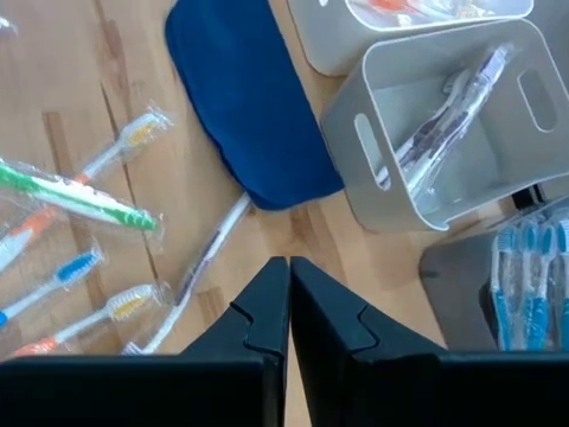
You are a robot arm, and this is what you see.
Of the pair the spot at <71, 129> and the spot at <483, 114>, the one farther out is the spot at <483, 114>.
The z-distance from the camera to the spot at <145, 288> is 26.2 cm.
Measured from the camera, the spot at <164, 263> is 27.1 cm away.
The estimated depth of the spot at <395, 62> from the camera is 31.8 cm.
